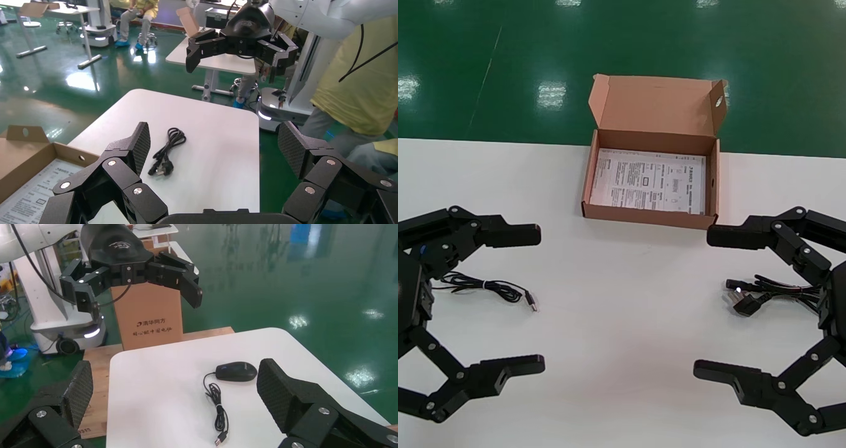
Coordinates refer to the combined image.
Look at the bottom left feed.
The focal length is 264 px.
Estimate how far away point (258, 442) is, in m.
0.532
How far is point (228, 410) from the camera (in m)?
0.604
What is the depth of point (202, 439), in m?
0.544
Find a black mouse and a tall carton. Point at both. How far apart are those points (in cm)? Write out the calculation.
Black mouse: at (236, 371), depth ≈ 67.5 cm
Tall carton: at (147, 320), depth ≈ 156.0 cm
Difference across the image ≈ 36.0 cm
Depth difference = 156.0 - 67.5 = 88.5 cm
Distance = √(difference across the image² + depth difference²) = √(36.0² + 88.5²) = 95.5 cm
